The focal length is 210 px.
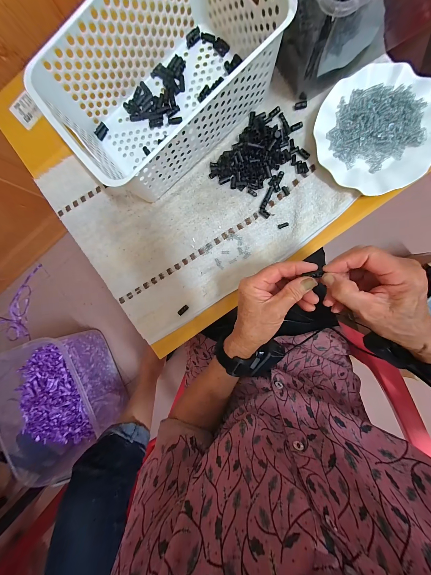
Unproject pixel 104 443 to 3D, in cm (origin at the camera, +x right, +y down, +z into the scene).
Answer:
(-29.1, 40.7, 55.0)

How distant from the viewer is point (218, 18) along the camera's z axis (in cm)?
32.8

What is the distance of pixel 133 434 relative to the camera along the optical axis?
1.884 ft

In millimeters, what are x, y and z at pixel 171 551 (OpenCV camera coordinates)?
(-37, 218, 174)

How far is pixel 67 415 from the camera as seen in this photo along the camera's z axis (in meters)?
0.74

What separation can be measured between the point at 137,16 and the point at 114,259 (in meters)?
0.35

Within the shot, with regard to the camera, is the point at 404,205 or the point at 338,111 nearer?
the point at 338,111

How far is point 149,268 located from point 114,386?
27.62 inches

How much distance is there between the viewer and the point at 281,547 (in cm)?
16.4

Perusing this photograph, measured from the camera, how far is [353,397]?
14.79 inches

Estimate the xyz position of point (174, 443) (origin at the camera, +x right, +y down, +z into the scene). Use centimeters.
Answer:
(-5.8, 21.9, 29.5)

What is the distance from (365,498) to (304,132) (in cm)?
48.3

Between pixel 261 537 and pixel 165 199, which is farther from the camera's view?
pixel 165 199

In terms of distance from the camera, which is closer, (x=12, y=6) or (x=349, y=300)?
(x=349, y=300)

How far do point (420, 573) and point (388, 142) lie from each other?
19.08 inches

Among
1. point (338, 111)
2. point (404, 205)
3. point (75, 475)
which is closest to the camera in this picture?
point (338, 111)

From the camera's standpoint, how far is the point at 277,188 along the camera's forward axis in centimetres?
35.5

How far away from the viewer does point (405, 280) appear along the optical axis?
19.8cm

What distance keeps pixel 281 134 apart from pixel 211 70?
16.4 cm

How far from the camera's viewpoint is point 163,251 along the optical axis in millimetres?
384

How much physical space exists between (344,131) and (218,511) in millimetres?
514

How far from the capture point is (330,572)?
15.3 centimetres

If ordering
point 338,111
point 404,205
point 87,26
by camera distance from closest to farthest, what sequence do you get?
point 87,26 → point 338,111 → point 404,205
